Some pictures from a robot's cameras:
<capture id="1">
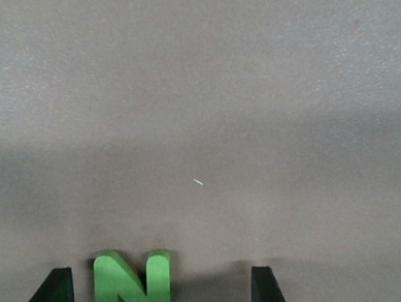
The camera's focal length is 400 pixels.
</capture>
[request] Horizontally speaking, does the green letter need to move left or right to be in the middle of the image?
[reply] Right
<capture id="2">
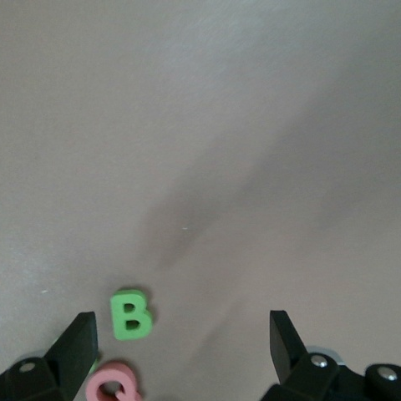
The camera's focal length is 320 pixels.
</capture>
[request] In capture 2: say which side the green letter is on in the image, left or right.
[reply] Left
